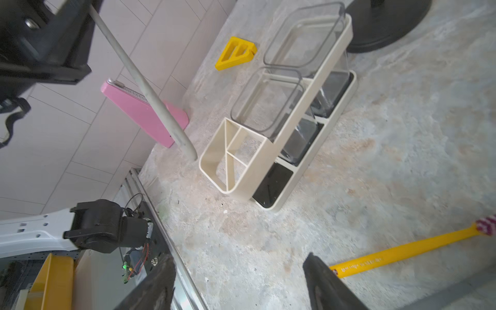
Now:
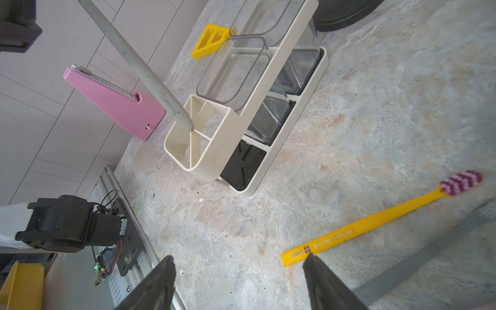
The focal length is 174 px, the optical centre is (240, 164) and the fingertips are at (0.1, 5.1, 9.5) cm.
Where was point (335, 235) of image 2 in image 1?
[363, 262]
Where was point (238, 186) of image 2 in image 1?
[264, 203]
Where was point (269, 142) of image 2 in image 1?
[295, 163]
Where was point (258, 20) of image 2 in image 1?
[290, 44]
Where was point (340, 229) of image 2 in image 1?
[369, 256]
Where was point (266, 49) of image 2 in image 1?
[300, 80]
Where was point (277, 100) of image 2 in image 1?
[304, 121]
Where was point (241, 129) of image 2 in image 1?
[274, 155]
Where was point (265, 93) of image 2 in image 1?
[297, 121]
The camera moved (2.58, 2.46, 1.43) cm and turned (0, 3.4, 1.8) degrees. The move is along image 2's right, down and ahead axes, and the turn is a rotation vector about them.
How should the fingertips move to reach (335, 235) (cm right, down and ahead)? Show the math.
In image 1: (363, 262)
Lens distortion: small, but non-square pixels can throw off triangulation
Depth: about 17.9 cm
Right of the camera: about 9.8 cm
Down from the camera: about 6.9 cm
From the fingertips = (right, down, depth) - fingertips = (9.8, 6.9, 17.9) - (0.1, 5.1, 9.5) = (9.7, 1.8, 8.4) cm
Between the fingers? no
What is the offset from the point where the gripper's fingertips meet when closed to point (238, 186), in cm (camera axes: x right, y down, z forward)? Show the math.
In image 1: (264, 203)
Lens distortion: small
Without the rotation = (264, 203) rotated by (0, -3.4, -1.8) degrees = (255, 202)
Shift in x = 255 - 238 = 17 px
Pixels from centre = 255 - 240 = 15 px
Depth = (focal length * move right - pixels from centre * move ahead) / shift = (174 * 2.58 - 15 * 1.43) / 17 = (448.92 - 21.45) / 17 = 427.47 / 17 = 25.1 cm
Right of the camera: about -0.3 cm
Down from the camera: about 3.0 cm
From the fingertips = (right, down, depth) - fingertips = (-0.3, 3.0, 25.1) - (0.1, 5.1, 9.5) = (-0.4, -2.1, 15.6) cm
Between the fingers? no
